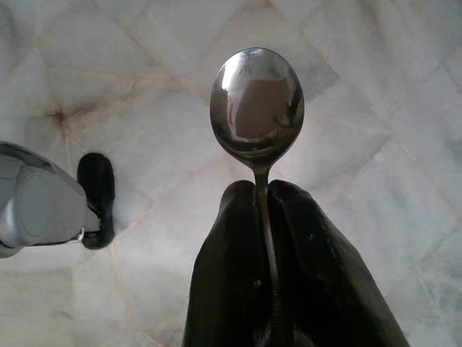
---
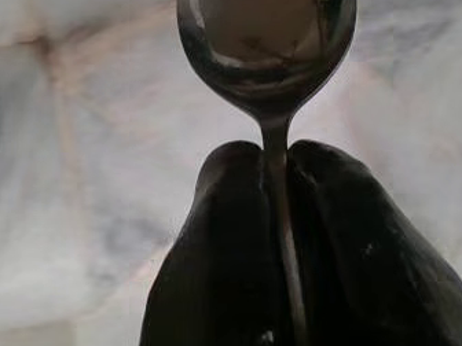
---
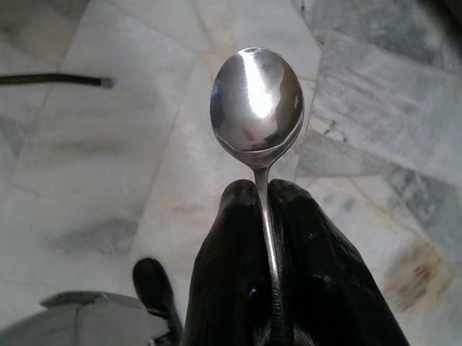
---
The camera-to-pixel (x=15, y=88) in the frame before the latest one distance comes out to 612 mm.
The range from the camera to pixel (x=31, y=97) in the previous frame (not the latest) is 616 mm.
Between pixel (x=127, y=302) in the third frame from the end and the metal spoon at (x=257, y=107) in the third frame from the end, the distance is 664 mm.
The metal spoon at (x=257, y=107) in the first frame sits 105 mm from the camera.
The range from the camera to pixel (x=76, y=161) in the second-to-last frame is 636 mm.
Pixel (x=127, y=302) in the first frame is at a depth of 640 mm.
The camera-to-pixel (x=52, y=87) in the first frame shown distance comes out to 601 mm.
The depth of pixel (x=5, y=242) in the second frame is 637 mm.
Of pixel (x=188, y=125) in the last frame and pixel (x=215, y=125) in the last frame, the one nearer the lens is pixel (x=215, y=125) in the last frame.
